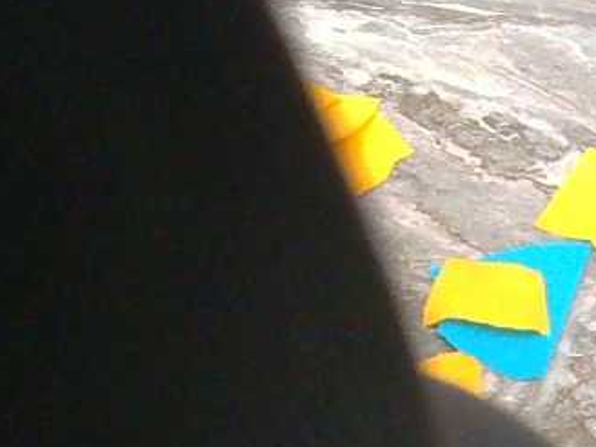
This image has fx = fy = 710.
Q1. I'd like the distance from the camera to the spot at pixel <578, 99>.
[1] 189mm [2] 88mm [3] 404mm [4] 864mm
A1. 3

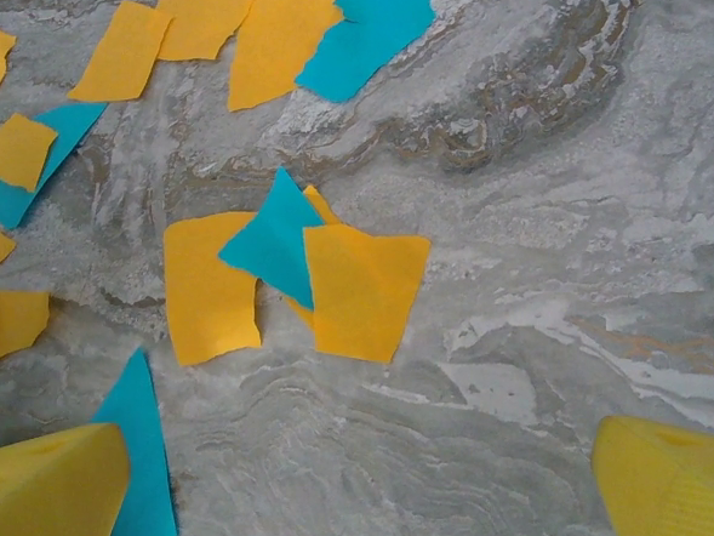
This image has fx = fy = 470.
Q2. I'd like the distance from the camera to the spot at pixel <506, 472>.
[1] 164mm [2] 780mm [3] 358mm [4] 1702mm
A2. 1

